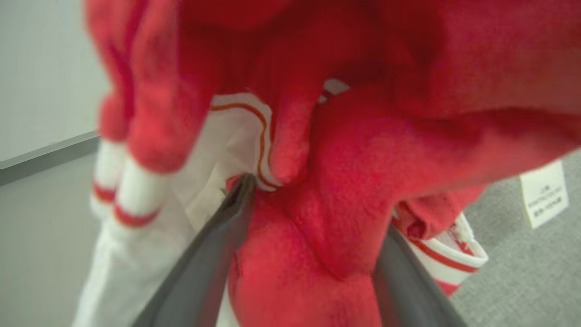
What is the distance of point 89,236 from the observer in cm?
47.7

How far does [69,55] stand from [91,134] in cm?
20.5

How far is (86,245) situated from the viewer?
0.46 metres

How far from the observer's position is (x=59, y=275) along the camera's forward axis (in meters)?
0.42

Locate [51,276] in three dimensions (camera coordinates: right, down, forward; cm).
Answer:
(-48.3, 23.1, 42.3)

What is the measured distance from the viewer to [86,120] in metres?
0.54

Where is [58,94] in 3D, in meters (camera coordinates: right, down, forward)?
(-0.518, -0.152, 0.475)

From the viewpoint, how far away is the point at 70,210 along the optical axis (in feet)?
1.69

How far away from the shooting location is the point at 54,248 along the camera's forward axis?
1.503 feet

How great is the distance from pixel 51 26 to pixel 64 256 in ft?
1.52

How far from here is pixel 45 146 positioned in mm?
528

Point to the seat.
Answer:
(522, 281)

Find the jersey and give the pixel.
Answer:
(363, 150)

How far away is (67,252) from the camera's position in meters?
0.45
